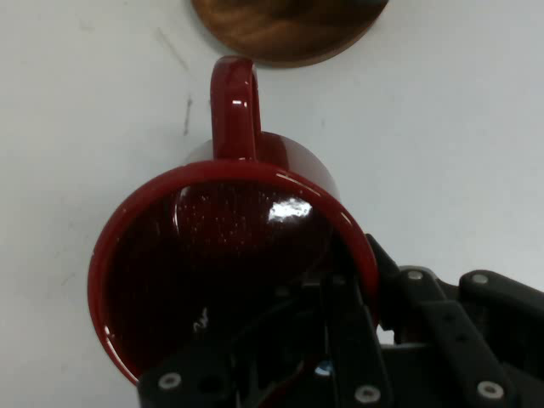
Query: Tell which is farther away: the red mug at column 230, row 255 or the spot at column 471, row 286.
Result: the red mug at column 230, row 255
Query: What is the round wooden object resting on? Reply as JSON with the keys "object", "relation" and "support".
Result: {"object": "round wooden object", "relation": "on", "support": "white surface"}
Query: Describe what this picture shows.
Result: A dark red mug with black gripper fingers at its rim is seen from close up over a pale surface, with part of a round brown wooden object at the top.
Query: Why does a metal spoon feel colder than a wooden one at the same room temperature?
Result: Metal conducts heat away from your hand faster than wood does.
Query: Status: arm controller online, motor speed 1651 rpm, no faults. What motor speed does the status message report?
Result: The reported motor speed is 1651 rpm.
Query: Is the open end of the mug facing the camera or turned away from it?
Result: Facing the camera
